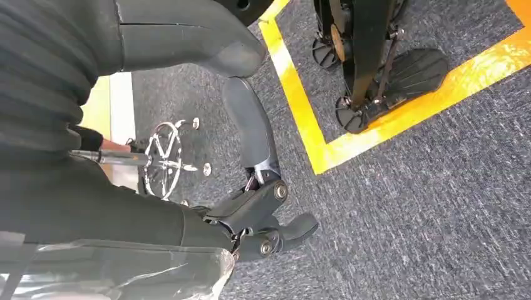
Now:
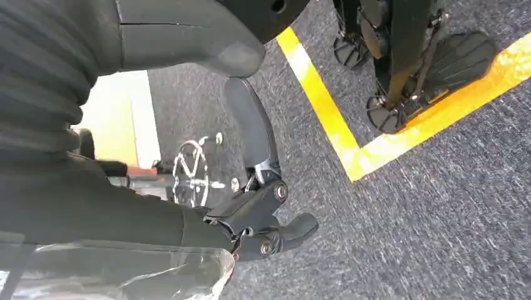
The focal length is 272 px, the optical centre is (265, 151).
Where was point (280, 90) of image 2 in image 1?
[259, 81]
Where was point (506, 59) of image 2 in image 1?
[456, 77]
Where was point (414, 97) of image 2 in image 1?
[376, 101]
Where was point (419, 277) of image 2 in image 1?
[364, 264]
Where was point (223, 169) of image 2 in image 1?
[197, 153]
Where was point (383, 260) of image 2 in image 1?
[335, 248]
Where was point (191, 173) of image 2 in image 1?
[164, 154]
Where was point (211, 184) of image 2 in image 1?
[183, 166]
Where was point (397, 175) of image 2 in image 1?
[355, 171]
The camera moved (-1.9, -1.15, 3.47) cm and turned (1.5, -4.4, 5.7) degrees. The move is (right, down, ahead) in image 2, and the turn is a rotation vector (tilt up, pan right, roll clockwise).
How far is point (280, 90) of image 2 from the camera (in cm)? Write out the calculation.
Same point in image 1: (259, 81)
Lens distortion: small
Corrected for the turn = (259, 81) rotated by (-1.5, 4.4, -5.7) degrees = (273, 88)
Parallax in x = 273 - 280 = -7 px, too small to triangulate
Depth: about 84.2 cm
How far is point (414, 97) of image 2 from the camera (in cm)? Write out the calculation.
Same point in image 1: (376, 101)
Lens distortion: small
Corrected for the turn = (376, 101) rotated by (-1.5, 4.4, -5.7) degrees = (395, 95)
Parallax in x = 395 - 414 = -19 px
Pixels from centre = 395 - 265 = 130 px
Depth = (focal length * move right - pixels from centre * move ahead) / parallax = (272 * (-1.9) - 130 * 3.47) / (-19) = (-516.8 - 451.1) / (-19) = -967.9 / (-19) = 50.9 cm
